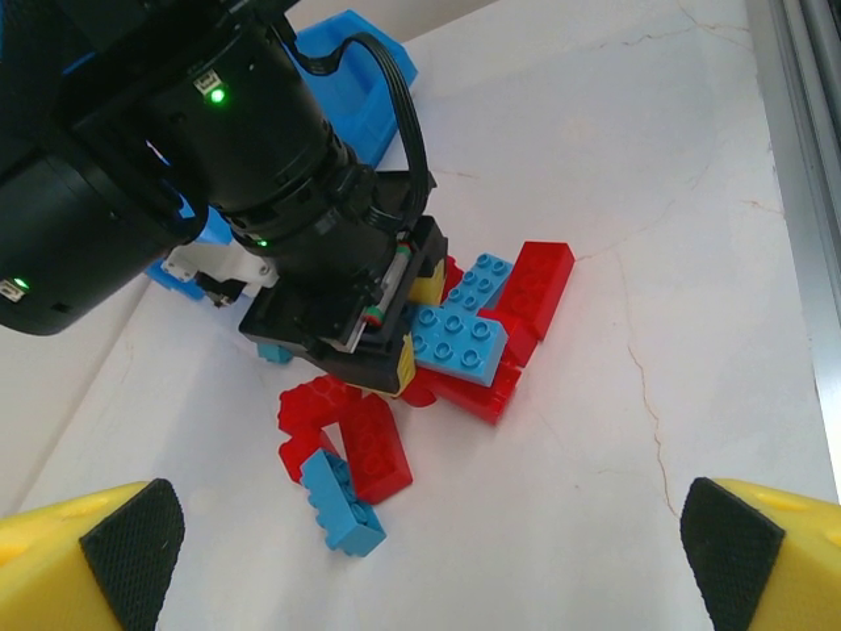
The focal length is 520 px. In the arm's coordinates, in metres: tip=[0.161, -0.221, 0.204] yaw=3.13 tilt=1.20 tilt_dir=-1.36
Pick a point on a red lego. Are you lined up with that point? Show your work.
Red lego: pixel (381, 473)
Going straight down, the gripper lands: below the picture
Error right in the picture ≈ -0.128 m
Error up in the picture ≈ 0.093 m
Picture right, in the arm's axes = (cos(yaw), sin(yaw)) = (cos(3.13), sin(3.13)) = (-1.000, 0.012)
Picture up, in the arm's axes = (-sin(yaw), cos(yaw)) = (-0.012, -1.000)
Move = error right * picture right + error up * picture up = -0.128 * (-1.000, 0.012) + 0.093 * (-0.012, -1.000) = (0.127, -0.095) m
New position = tip + move = (0.161, -0.221) + (0.127, -0.095) = (0.288, -0.316) m
Distance to move = sqrt(0.127^2 + (-0.095)^2) = 0.159 m
Lined up (within 0.02 m)? 0.159 >= 0.02, so no
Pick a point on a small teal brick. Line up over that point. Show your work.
Small teal brick: pixel (460, 345)
Going straight down, the gripper lands: below the picture
Error right in the picture ≈ -0.049 m
Error up in the picture ≈ 0.129 m
Picture right, in the arm's axes = (cos(yaw), sin(yaw)) = (cos(3.13), sin(3.13)) = (-1.000, 0.012)
Picture up, in the arm's axes = (-sin(yaw), cos(yaw)) = (-0.012, -1.000)
Move = error right * picture right + error up * picture up = -0.049 * (-1.000, 0.012) + 0.129 * (-0.012, -1.000) = (0.047, -0.130) m
New position = tip + move = (0.161, -0.221) + (0.047, -0.130) = (0.208, -0.351) m
Distance to move = sqrt(0.047^2 + (-0.130)^2) = 0.138 m
Lined up before moving (within 0.02 m)? 0.138 >= 0.02, so no
